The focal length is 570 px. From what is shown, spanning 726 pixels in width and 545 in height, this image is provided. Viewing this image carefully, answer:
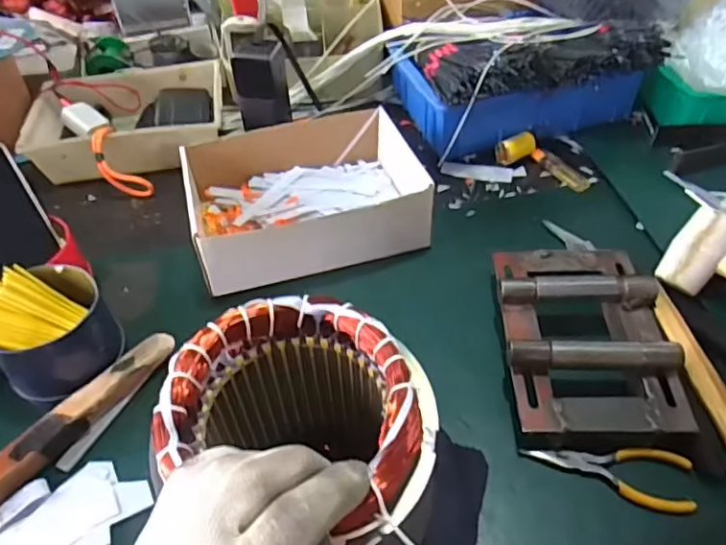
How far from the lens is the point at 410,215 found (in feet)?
1.892

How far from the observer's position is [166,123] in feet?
2.436

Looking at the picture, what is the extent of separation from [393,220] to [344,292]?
0.288 feet

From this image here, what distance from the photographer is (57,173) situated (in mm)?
714

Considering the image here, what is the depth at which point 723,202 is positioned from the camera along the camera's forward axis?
0.639 m

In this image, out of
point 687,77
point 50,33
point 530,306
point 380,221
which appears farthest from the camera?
point 50,33

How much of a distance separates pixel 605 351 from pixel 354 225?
0.840 feet

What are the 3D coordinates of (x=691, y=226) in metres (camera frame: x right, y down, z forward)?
(0.313, -0.043, 0.543)

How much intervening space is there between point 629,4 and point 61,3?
982 mm

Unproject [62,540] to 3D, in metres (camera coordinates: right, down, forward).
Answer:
(-0.216, 0.193, 0.408)

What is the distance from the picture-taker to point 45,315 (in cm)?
49.9

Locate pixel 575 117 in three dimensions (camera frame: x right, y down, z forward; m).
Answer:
(0.281, -0.204, 0.752)

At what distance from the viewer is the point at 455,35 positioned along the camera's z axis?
75.7cm

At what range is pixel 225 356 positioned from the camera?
13.47 inches

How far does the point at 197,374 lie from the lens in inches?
12.35

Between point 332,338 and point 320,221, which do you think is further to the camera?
point 320,221

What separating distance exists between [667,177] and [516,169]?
0.179m

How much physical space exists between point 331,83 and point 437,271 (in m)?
0.370

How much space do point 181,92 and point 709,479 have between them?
774mm

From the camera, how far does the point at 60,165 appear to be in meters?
0.708

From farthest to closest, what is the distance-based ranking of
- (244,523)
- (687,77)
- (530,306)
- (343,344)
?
(687,77), (530,306), (343,344), (244,523)

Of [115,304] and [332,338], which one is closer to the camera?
[332,338]

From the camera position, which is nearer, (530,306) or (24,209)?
(530,306)
